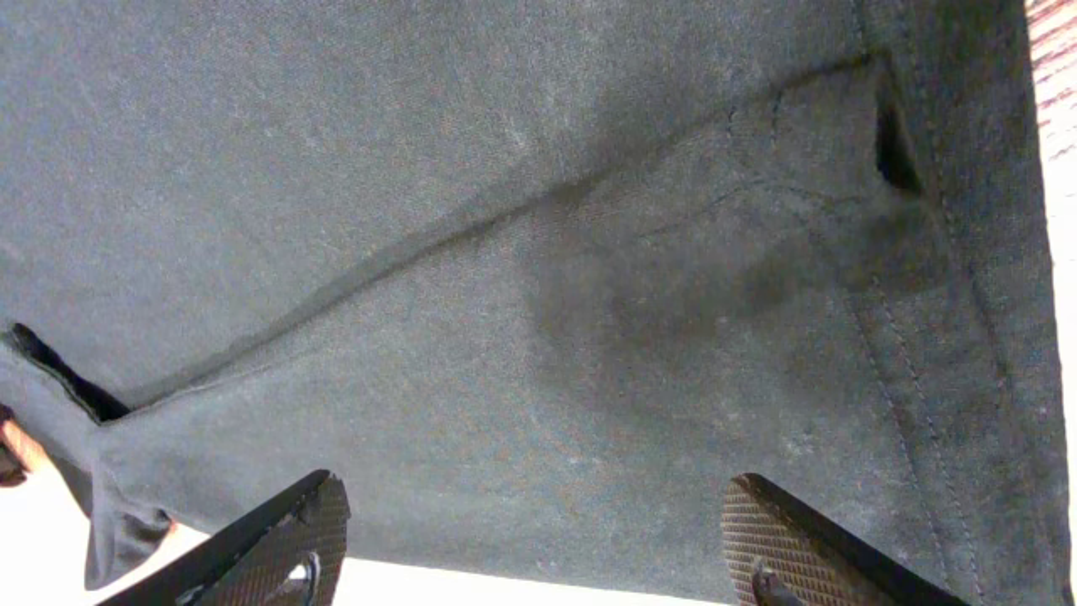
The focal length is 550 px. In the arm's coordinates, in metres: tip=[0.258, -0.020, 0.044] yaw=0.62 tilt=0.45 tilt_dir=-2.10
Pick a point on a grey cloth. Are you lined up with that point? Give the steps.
Grey cloth: at (535, 260)
Spot straight below the gripper: (621, 330)
Error right in the image ~ -0.023 m
Error up in the image ~ 0.015 m
Image right, in the arm's axes = (cos(yaw), sin(yaw)) = (cos(0.62), sin(0.62)) = (0.814, 0.581)
Image up, in the arm's axes = (-sin(yaw), cos(yaw)) = (-0.581, 0.814)
Move = error right * image right + error up * image up = -0.023 * (0.814, 0.581) + 0.015 * (-0.581, 0.814) = (-0.027, -0.001) m
Goal = tip + move = (0.258, -0.020) + (-0.027, -0.001) = (0.231, -0.021) m
Length of the move = sqrt((-0.027)**2 + (-0.001)**2) = 0.027 m
Lined up (within 0.02 m)? 0.027 >= 0.02, so no
